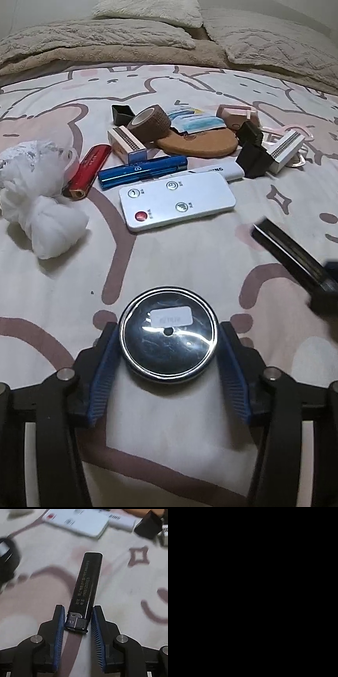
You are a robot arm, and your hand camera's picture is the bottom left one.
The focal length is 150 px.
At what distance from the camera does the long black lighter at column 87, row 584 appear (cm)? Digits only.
13.4
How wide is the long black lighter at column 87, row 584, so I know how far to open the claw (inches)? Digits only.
0.7
